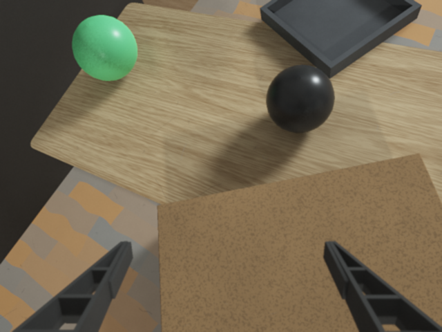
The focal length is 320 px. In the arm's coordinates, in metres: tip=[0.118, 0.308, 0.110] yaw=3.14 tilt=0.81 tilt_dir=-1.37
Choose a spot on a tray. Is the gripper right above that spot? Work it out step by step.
Tray: pixel (337, 27)
Spot straight below the gripper: (245, 264)
Gap right in the picture ≈ 0.095 m
Gap up in the picture ≈ 0.235 m
Picture right, in the arm's axes = (cos(yaw), sin(yaw)) = (cos(3.14), sin(3.14)) = (-1.000, 0.002)
Picture up, in the arm's axes = (-sin(yaw), cos(yaw)) = (-0.002, -1.000)
Move = gap right × picture right + gap up × picture up = 0.095 × (-1.000, 0.002) + 0.235 × (-0.002, -1.000) = (-0.095, -0.235) m
Target = tip + move = (0.118, 0.308) + (-0.095, -0.235) = (0.023, 0.073) m
Distance to move = √((-0.095)² + (-0.235)²) = 0.253 m
Lined up (within 0.02 m)? 0.253 ≥ 0.02, so no
